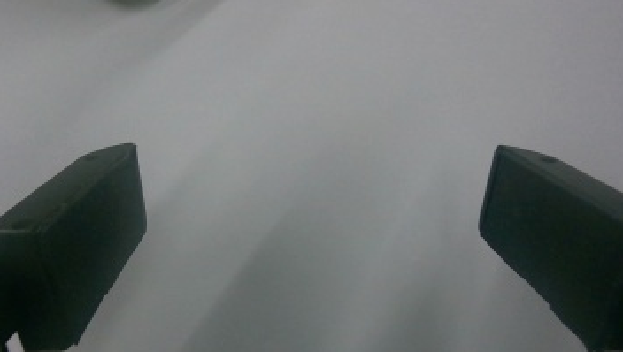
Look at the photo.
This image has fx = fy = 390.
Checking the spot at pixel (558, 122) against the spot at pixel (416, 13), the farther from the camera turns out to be the spot at pixel (416, 13).
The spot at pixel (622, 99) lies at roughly 15.3 centimeters from the camera.
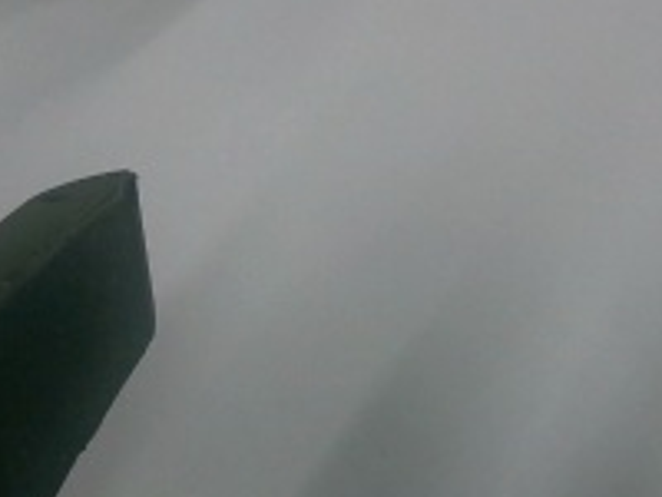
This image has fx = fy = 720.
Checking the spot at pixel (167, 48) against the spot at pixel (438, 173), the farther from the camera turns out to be the spot at pixel (167, 48).
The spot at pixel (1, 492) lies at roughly 7.1 centimeters from the camera.
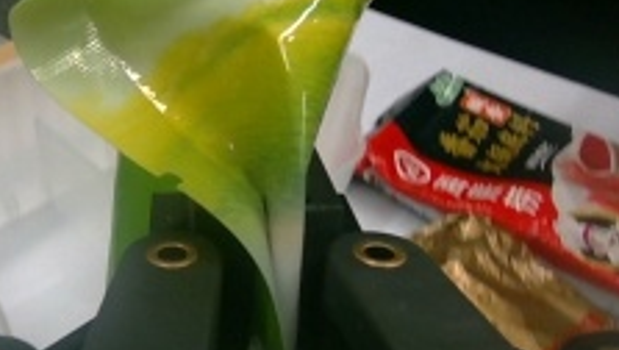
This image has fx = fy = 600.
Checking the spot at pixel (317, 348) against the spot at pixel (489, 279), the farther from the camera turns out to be the spot at pixel (489, 279).
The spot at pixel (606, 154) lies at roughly 43.2 centimeters from the camera.
